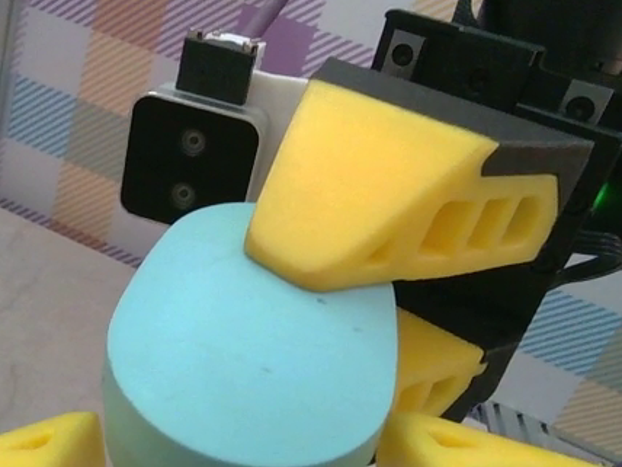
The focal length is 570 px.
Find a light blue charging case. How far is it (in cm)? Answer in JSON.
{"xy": [249, 384], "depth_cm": 6.9}
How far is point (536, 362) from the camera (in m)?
0.675
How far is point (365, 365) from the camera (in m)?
0.075
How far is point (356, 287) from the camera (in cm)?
8.7
